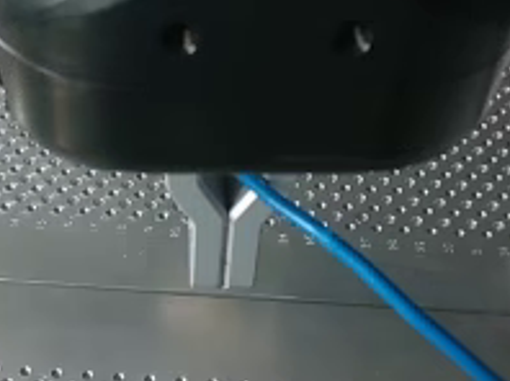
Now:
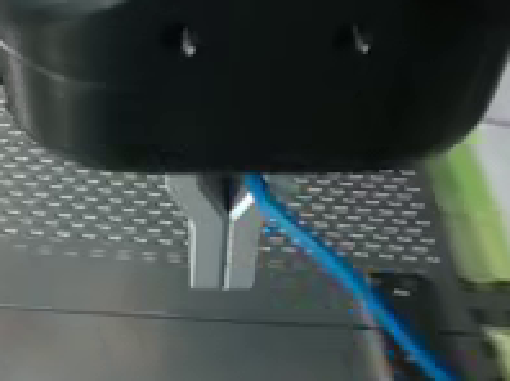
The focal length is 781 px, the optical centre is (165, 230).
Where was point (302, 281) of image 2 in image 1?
[449, 264]
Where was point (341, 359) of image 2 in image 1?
[495, 347]
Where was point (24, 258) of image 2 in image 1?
[154, 240]
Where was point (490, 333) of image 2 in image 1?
out of view
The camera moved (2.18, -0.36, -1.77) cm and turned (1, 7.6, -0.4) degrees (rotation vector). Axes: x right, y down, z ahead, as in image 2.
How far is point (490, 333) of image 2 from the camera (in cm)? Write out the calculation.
In image 1: out of view, so can't triangulate
Depth ≈ 59.1 cm
